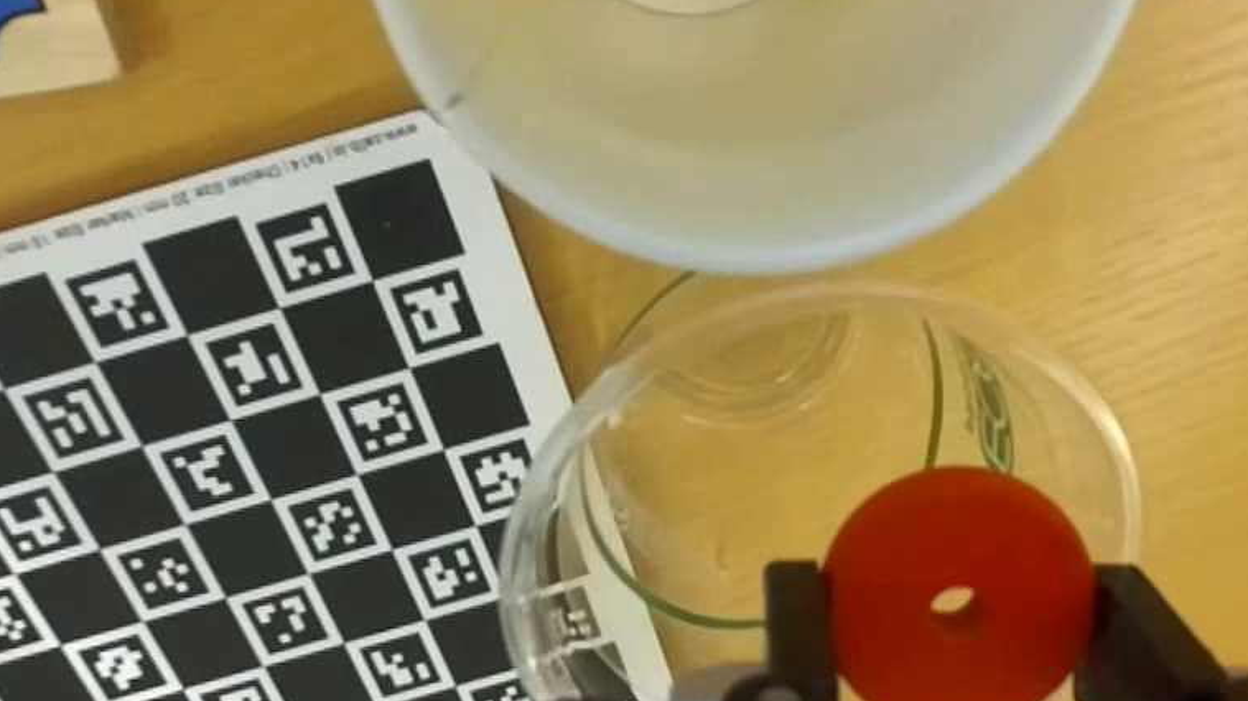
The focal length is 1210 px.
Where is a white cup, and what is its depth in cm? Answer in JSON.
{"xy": [766, 132], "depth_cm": 18.0}
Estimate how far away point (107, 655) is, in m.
0.279
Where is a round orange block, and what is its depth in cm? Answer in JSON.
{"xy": [963, 672], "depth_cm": 16.6}
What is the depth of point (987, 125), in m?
0.153
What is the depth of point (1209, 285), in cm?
28.0
